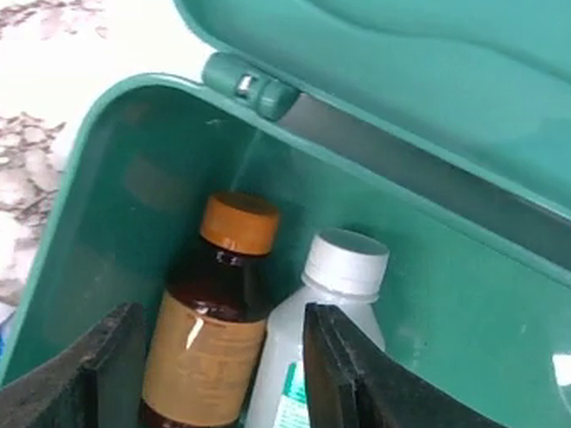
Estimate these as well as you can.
After a quarter turn clockwise of the image, which of the orange cap at [241, 222] or the brown bottle at [214, 305] lies closer to the left edge?
(A) the brown bottle
(B) the orange cap
Answer:
A
Which of the orange cap at [241, 222] or the white bottle at [346, 263] does not have the other one to its left, from the camera's view?
(A) the orange cap
(B) the white bottle
Answer:
A
If the image were rotated 180 degrees, which side of the brown bottle at [214, 305] would the white bottle at [346, 263] be on, left or right?
(A) right
(B) left
Answer:
B
